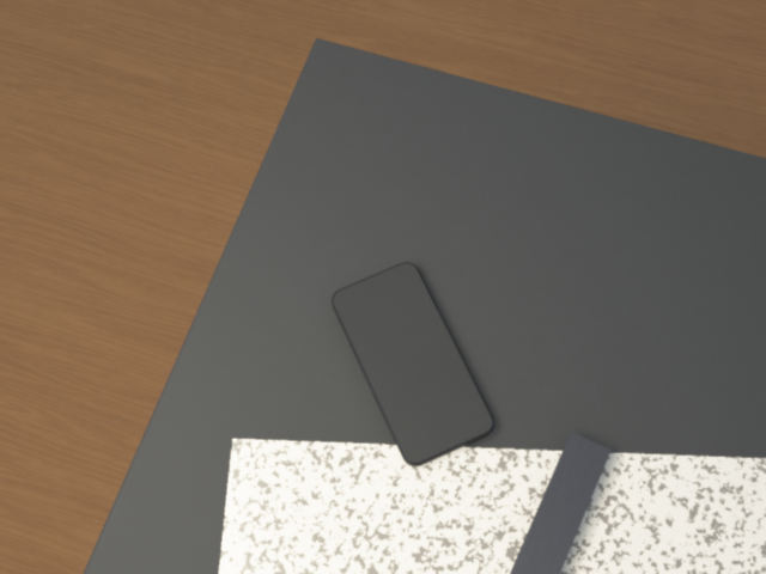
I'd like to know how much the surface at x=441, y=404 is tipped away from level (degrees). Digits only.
0
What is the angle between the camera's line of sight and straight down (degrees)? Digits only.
23
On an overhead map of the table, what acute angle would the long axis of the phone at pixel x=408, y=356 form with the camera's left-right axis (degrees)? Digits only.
66
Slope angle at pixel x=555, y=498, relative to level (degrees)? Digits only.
0
